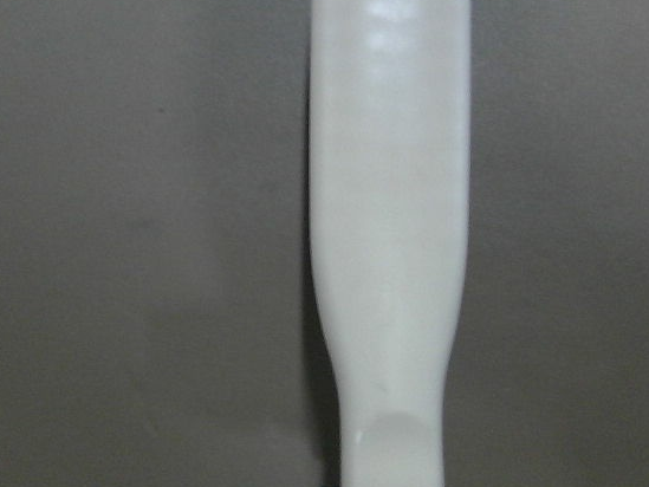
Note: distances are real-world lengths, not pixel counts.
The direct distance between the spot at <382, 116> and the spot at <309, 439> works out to 5 inches.
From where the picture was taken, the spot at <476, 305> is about 8 inches away.
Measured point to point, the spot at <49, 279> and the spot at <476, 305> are 6 inches apart.
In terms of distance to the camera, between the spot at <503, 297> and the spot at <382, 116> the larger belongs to the spot at <503, 297>.
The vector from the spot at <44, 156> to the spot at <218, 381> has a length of 4 inches.
